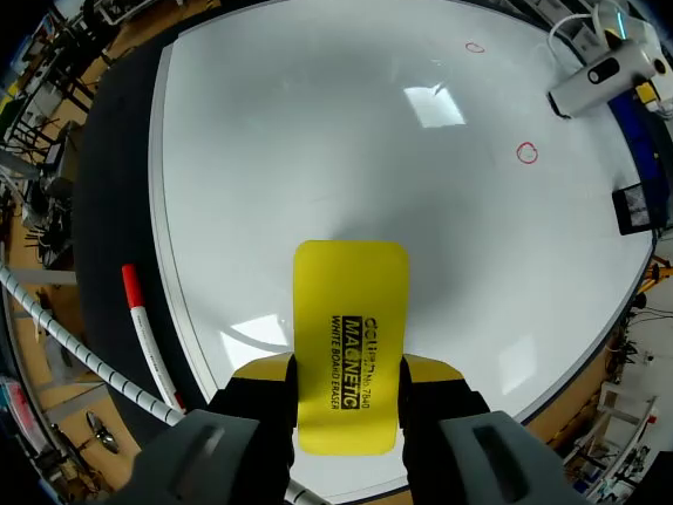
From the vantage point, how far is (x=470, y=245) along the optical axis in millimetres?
173

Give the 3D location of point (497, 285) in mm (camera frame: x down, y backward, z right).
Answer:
(27, -171, 132)

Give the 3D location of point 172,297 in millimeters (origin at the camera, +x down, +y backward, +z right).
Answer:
(35, -162, -129)

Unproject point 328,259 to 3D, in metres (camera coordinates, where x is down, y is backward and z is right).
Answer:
(0.003, -0.097, -0.003)

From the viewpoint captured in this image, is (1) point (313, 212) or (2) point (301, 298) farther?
(1) point (313, 212)

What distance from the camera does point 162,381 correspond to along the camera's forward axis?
152mm

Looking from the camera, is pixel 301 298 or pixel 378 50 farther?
pixel 378 50

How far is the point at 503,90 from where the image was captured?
19.2 cm

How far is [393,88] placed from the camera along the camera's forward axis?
0.184m

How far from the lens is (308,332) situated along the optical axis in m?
0.096

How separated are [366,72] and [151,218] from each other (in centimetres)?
23.2

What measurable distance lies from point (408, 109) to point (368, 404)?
0.216 m

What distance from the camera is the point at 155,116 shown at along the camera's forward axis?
0.174 m

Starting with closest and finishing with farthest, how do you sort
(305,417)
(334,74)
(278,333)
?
(305,417) → (278,333) → (334,74)

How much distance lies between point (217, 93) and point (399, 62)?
18.0cm

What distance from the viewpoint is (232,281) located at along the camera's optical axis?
165 mm

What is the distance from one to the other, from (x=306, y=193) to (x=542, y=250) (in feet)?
0.725

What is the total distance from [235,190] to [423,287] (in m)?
0.156

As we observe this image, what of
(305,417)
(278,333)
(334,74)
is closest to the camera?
(305,417)

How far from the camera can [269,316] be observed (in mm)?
164

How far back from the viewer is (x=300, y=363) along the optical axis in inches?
3.73

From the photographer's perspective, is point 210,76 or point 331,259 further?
point 210,76

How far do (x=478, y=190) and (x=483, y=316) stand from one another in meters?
0.105
